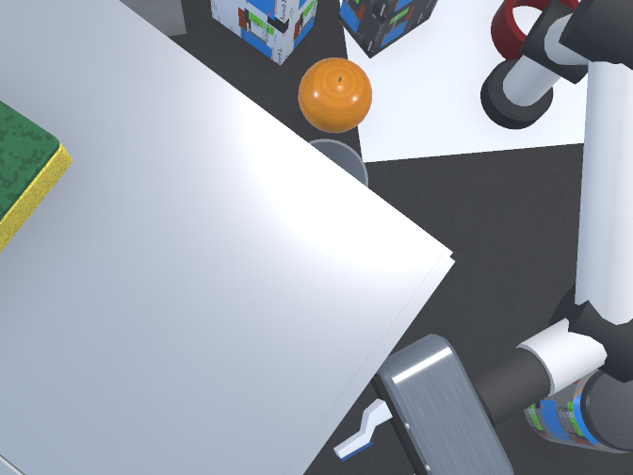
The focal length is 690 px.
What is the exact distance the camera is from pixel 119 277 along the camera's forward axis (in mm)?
352

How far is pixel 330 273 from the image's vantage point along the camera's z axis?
1.190 ft

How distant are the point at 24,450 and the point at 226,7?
57.3cm

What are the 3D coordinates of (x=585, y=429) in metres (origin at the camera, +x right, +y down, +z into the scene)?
(0.247, 0.176, 0.628)

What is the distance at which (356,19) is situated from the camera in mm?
792

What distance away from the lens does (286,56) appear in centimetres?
81.2

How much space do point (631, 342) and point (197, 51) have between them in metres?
0.562

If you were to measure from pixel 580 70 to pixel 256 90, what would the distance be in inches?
14.01

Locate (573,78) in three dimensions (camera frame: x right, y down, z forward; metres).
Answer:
(0.258, -0.160, 0.688)

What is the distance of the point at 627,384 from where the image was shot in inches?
24.55

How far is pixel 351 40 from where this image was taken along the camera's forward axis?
83.1 centimetres

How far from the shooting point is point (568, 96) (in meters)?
0.843

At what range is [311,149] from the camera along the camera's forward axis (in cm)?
37.6

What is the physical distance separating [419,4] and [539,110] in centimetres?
18.5

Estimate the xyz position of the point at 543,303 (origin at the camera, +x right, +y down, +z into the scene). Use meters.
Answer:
(0.260, 0.076, 0.784)

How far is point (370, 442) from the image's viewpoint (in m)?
0.506

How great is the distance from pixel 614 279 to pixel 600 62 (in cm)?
16.3

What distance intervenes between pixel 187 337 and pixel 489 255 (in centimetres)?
51.5
